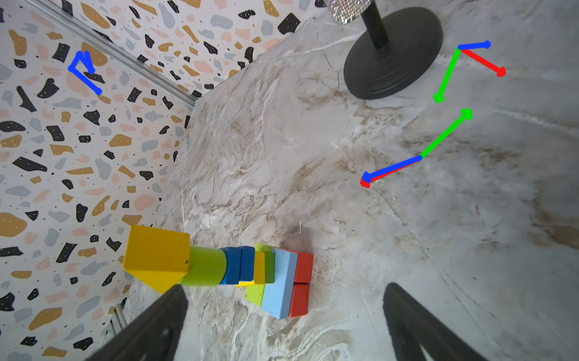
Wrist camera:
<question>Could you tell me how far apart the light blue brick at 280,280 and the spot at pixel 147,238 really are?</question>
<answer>5.2 inches</answer>
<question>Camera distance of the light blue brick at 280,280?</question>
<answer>8.3 inches</answer>
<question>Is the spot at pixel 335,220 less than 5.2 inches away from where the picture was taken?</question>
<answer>No</answer>
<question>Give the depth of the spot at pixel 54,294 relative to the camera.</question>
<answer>22.4 inches</answer>
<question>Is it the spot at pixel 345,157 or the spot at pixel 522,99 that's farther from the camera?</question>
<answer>The spot at pixel 345,157</answer>
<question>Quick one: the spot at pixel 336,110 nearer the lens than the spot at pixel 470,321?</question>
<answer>No</answer>
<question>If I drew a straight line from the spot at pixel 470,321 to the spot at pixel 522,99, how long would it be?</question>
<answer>6.7 inches</answer>
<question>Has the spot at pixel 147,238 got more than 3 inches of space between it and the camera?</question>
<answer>Yes</answer>
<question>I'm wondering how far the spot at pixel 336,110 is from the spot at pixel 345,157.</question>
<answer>3.0 inches</answer>
